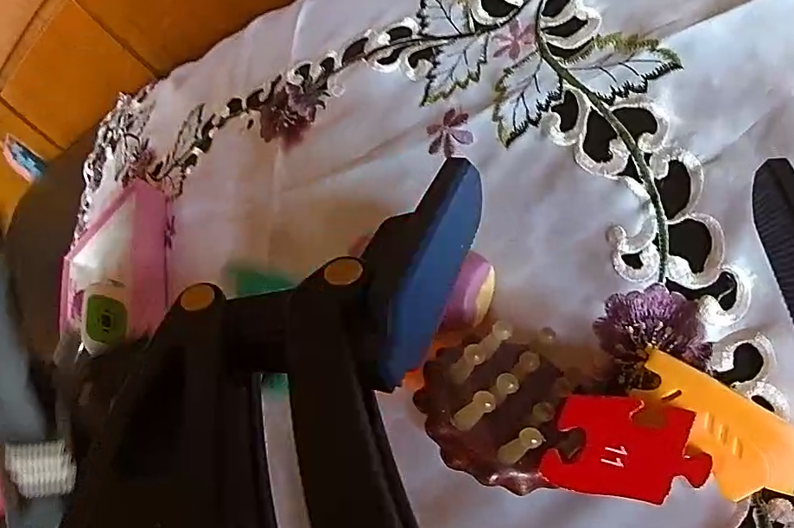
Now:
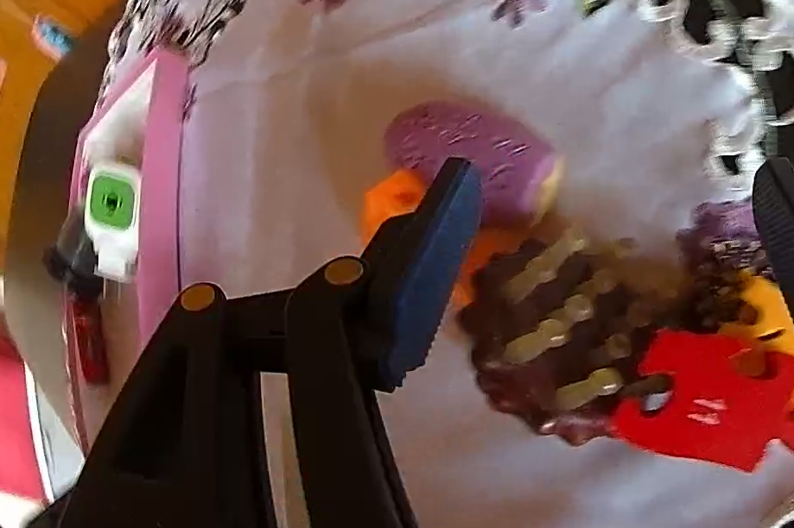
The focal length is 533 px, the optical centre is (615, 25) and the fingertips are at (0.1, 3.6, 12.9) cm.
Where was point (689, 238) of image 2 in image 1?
[604, 325]
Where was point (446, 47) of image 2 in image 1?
[391, 179]
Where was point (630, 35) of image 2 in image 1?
[544, 159]
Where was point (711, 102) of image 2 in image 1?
[615, 208]
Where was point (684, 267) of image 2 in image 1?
[602, 348]
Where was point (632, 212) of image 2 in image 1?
[556, 308]
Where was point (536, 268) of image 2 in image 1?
[471, 354]
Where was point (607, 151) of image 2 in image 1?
[531, 258]
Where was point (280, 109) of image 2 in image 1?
[253, 237]
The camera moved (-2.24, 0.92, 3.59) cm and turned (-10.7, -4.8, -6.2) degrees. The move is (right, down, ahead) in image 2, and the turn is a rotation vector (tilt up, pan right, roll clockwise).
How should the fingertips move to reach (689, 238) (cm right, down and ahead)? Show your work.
Same point in image 1: (604, 325)
Lens distortion: too large to triangulate
Depth by eye ≈ 16.2 cm
Right of the camera ≈ 2.4 cm
Down from the camera ≈ 6.9 cm
Offset = (right, down, depth) − fingertips = (2.4, 6.9, 16.2) − (0.1, 3.6, 12.9) = (2.3, 3.3, 3.3) cm
Is that point where the fingertips would close? no
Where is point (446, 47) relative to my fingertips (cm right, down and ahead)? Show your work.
Same point in image 1: (391, 179)
Lens distortion: too large to triangulate
Depth by eye ≈ 23.5 cm
Right of the camera ≈ -7.7 cm
Down from the camera ≈ 1.0 cm
Offset = (right, down, depth) − fingertips = (-7.7, 1.0, 23.5) − (0.1, 3.6, 12.9) = (-7.8, -2.6, 10.6) cm
Is that point where the fingertips would close? no
